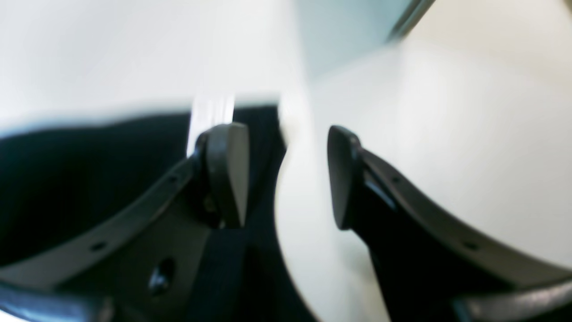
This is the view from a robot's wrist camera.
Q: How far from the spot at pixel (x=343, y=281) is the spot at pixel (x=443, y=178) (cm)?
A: They're about 15.5 cm apart.
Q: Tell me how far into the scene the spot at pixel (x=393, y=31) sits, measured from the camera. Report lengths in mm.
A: 315 mm or so.
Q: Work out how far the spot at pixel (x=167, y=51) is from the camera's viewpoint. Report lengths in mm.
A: Roughly 235 mm from the viewpoint.
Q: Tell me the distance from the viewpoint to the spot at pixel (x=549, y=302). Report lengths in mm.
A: 40 mm.
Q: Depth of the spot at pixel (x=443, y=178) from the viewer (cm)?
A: Maybe 25.7 cm.
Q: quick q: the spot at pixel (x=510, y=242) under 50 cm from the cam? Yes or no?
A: Yes.
